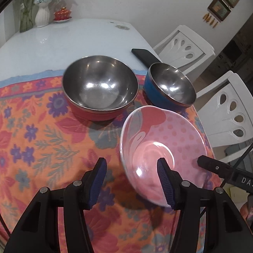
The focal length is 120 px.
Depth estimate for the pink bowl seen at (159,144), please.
Somewhere near 0.210 m.
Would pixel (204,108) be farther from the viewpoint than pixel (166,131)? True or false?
True.
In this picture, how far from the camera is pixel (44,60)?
It's 0.238 m away.
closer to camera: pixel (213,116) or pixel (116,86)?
Pixel (116,86), by the look of it.
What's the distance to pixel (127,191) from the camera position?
Pixel (127,191) sits about 0.163 m away.
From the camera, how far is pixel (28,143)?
I'd say 0.146 m.
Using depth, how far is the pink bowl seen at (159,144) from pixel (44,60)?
About 0.364 m apart.
